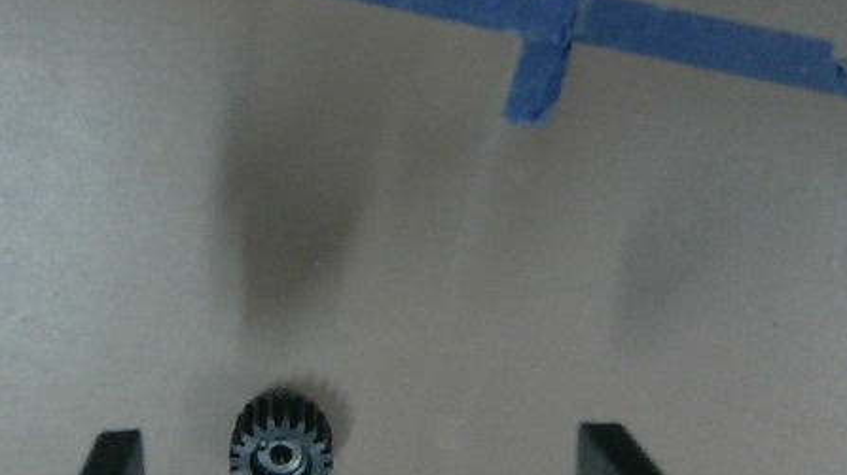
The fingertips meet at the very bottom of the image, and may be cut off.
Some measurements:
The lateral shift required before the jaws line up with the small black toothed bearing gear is 0.015 m to the left.
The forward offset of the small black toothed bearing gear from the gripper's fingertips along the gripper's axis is 0.025 m.
